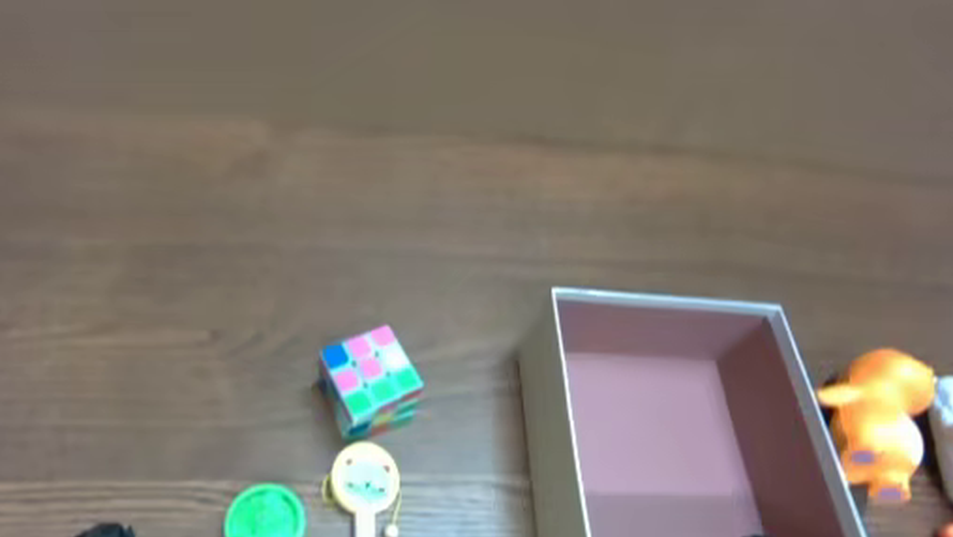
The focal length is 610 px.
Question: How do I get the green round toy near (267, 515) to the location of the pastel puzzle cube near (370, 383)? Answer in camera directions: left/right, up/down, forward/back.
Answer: right: 67mm; up: 86mm; forward: 21mm

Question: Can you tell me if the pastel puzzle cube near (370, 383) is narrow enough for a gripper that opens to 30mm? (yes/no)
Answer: no

